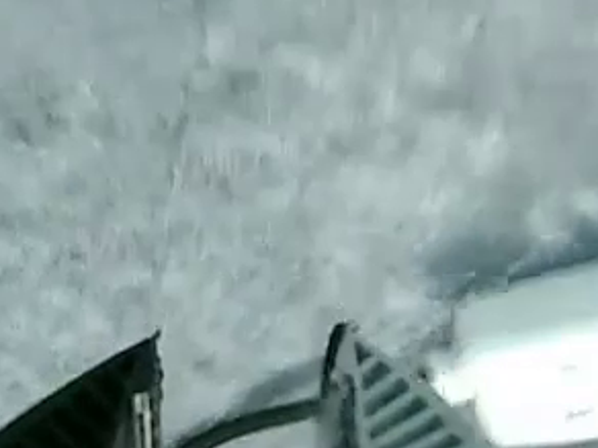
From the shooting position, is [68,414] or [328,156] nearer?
[68,414]

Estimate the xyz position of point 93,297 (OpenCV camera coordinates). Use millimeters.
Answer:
(-46, 17, 204)

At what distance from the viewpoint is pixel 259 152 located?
19.5cm

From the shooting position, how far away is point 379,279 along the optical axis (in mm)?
206

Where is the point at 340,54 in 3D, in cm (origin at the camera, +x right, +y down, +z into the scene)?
(0.8, -3.4, 18.9)

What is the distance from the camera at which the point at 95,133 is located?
192 millimetres

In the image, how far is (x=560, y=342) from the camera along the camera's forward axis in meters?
0.210

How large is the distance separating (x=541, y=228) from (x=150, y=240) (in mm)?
84

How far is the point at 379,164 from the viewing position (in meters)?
0.197

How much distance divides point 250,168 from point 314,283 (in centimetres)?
3.0

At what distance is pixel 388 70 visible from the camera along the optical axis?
7.50 inches

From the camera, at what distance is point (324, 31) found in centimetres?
18.7

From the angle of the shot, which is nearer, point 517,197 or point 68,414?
point 68,414

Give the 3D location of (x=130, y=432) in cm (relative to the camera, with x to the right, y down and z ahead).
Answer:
(-2.2, 2.7, 11.9)

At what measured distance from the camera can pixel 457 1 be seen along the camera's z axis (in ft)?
0.613

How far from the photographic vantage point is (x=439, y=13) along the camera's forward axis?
7.37 inches

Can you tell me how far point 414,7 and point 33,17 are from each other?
0.250 ft

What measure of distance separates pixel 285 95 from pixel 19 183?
0.060m

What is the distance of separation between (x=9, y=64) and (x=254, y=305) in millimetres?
74

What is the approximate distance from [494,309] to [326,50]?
6.9 cm
